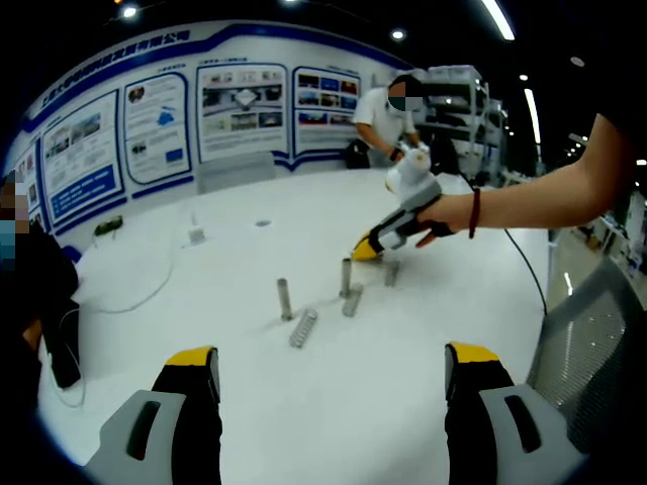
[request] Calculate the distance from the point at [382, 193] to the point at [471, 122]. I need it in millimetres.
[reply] around 1720 millimetres
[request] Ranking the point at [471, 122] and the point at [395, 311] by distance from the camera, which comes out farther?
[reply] the point at [471, 122]
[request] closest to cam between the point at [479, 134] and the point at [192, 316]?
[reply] the point at [192, 316]
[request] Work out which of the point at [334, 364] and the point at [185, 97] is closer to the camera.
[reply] the point at [334, 364]
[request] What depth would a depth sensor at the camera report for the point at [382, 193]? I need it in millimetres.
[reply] around 803 millimetres
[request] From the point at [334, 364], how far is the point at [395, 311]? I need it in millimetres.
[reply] around 112 millimetres
